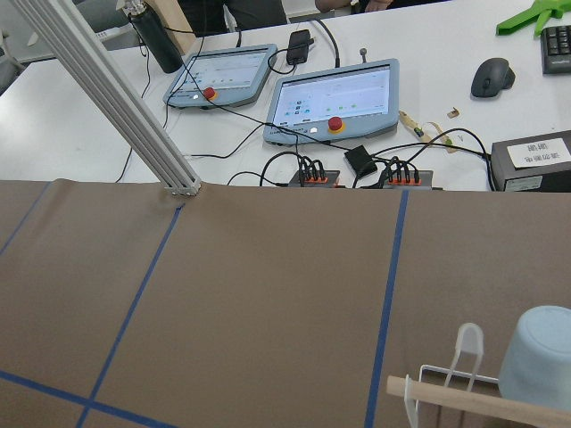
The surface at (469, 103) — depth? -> 82.8 cm
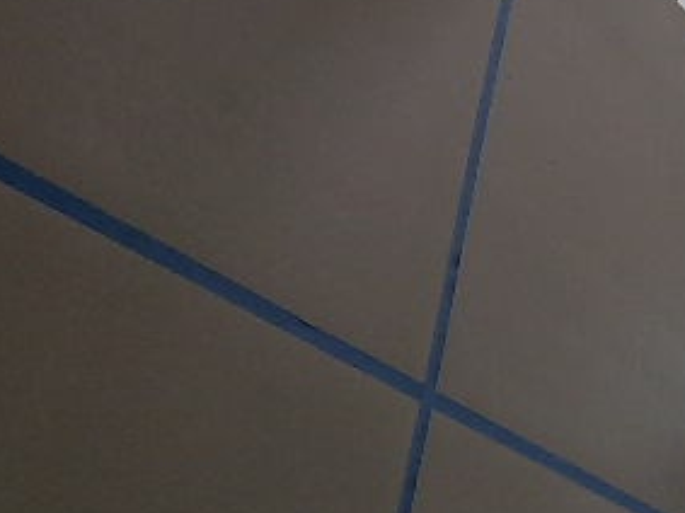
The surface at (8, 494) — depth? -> 45.2 cm
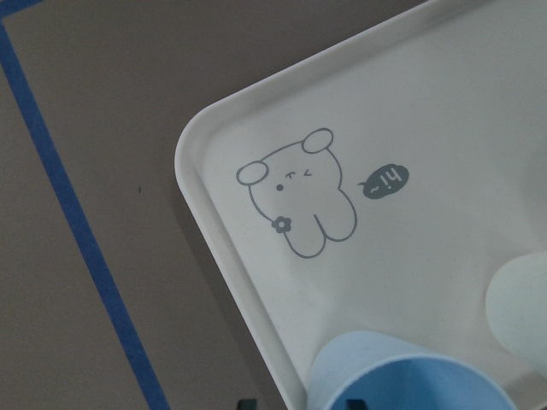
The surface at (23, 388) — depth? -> 21.1 cm
